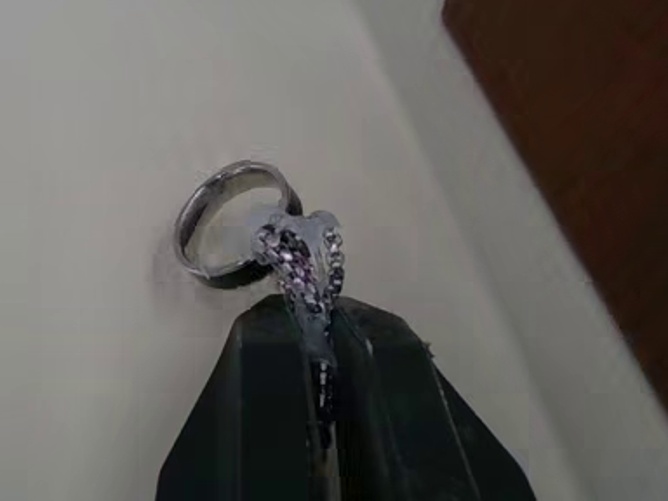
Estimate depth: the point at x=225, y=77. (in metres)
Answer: 0.160 metres
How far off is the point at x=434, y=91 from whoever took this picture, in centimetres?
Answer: 16.8 centimetres
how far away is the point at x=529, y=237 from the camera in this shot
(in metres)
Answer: 0.141 metres
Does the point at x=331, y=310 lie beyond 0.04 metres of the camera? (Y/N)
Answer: Y
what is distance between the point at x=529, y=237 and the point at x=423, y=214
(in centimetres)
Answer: 2.1 centimetres
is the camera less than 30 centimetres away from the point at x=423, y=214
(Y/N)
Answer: Y
